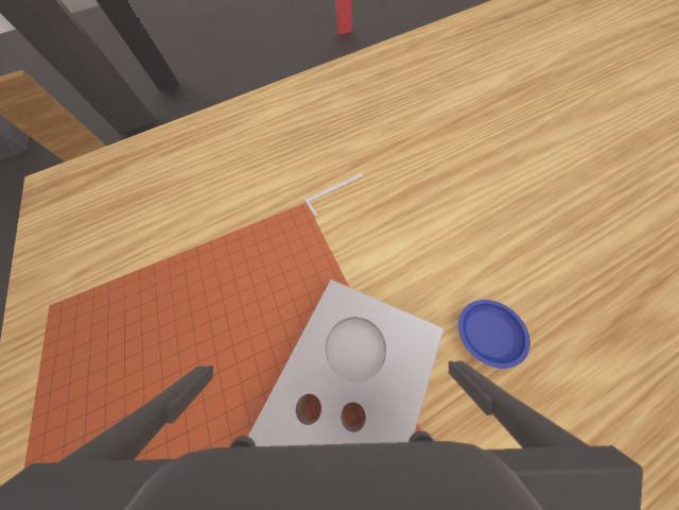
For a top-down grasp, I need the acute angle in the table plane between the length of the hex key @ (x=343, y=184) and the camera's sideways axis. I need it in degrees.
~29 deg

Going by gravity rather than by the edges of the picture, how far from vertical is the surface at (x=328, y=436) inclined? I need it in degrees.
~90 deg

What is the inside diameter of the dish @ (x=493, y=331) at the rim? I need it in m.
~0.05m

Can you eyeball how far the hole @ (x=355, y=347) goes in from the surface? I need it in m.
~0.01m

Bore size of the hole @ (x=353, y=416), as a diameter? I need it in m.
~0.02m

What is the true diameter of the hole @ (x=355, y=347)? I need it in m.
~0.05m

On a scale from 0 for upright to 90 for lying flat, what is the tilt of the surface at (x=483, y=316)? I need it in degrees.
~88 deg

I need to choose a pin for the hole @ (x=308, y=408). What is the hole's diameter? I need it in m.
~0.02m

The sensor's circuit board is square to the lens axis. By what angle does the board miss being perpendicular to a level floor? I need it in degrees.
~62 deg

